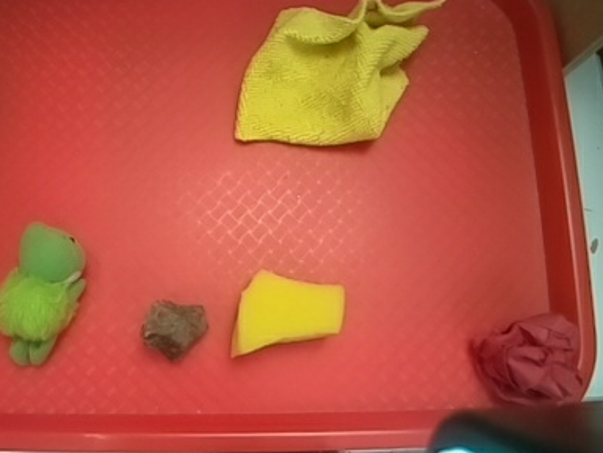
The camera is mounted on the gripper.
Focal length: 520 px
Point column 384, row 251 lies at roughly 322 mm from the camera.
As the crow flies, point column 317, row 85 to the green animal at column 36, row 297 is 208 mm.
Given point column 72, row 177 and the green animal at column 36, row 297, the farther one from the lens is point column 72, row 177.
